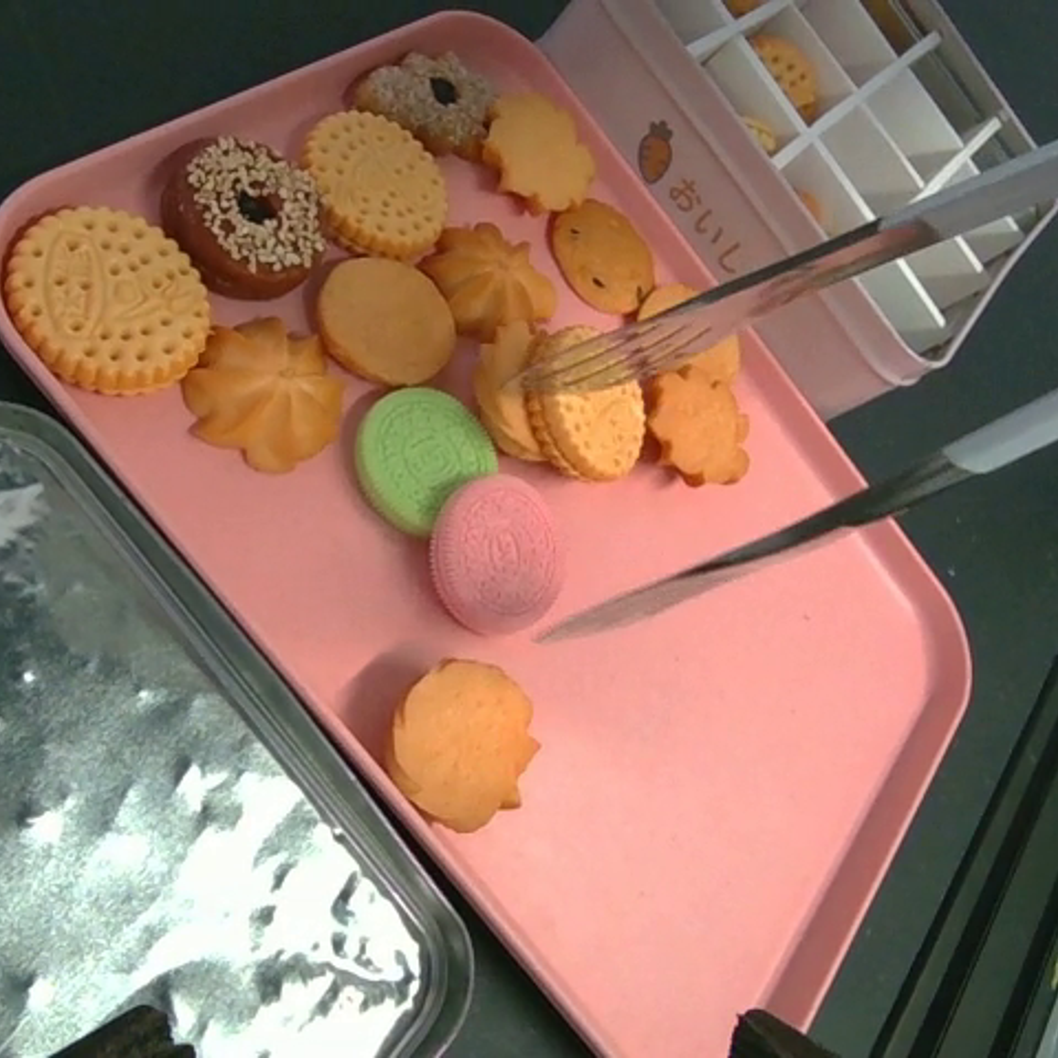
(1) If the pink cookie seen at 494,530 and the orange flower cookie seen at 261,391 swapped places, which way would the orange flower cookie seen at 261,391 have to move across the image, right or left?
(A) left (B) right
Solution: (B)
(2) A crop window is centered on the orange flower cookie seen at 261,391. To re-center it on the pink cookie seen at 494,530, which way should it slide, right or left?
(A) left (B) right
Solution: (B)
